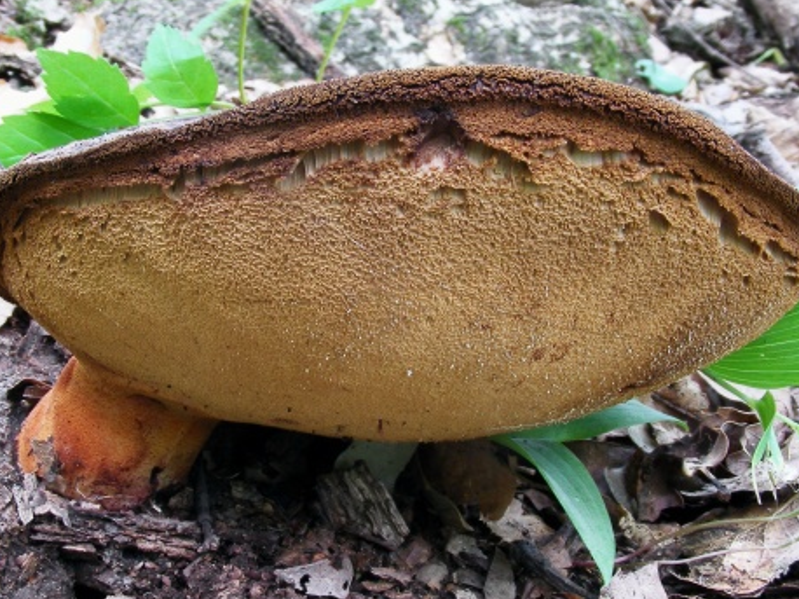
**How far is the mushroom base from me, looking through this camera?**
About 0.241 m.

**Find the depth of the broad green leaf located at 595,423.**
About 0.266 m.

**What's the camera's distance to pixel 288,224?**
About 0.186 m.

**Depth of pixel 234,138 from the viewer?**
About 0.185 m.

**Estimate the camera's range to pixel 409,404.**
About 0.210 m.

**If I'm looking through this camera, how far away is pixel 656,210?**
About 0.188 m.

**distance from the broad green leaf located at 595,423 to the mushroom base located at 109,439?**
About 0.111 m.

